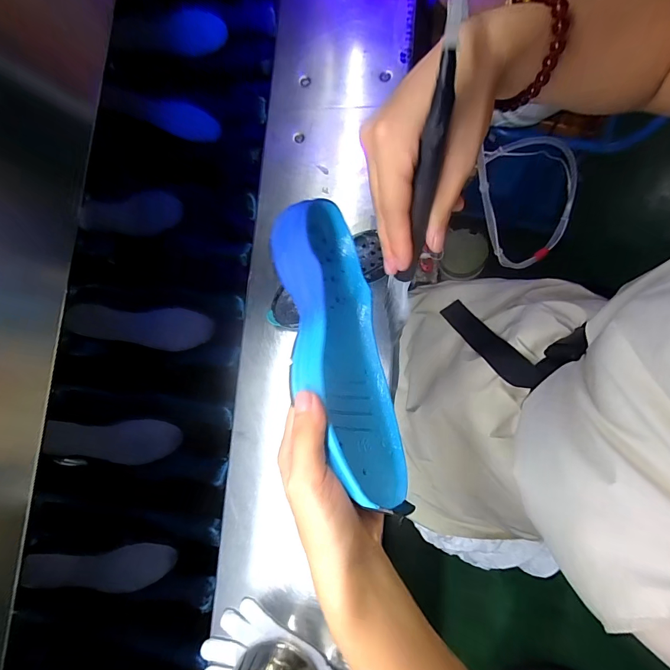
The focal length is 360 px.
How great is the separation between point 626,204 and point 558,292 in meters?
1.125

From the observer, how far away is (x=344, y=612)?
0.193 m

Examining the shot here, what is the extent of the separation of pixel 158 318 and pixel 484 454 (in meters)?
0.529

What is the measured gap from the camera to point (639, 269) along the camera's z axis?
1337 millimetres

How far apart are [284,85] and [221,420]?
581 millimetres

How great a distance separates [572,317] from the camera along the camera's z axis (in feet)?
1.280

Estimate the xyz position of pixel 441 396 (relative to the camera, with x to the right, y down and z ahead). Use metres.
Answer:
(0.123, 0.073, 0.410)

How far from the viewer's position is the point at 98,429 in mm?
570

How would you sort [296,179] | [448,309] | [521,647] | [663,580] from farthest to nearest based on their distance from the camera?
[521,647] > [296,179] > [448,309] > [663,580]

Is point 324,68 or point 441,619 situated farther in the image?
point 441,619

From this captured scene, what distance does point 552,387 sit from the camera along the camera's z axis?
0.310 m

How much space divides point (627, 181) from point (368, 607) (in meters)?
1.508

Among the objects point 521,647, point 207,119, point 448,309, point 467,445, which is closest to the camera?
point 467,445

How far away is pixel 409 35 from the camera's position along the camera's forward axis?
2.039ft

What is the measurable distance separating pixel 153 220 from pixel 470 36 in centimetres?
54.8

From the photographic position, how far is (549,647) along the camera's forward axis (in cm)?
90.1

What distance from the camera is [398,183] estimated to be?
0.198 meters

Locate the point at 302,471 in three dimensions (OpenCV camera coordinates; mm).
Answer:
(-18, 75, 192)

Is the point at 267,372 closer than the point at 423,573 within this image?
Yes

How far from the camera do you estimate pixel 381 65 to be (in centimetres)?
62.1

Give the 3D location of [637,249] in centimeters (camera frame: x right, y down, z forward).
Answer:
(112.2, -31.3, 132.2)

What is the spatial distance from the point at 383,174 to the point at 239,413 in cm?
43.9

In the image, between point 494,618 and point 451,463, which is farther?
point 494,618
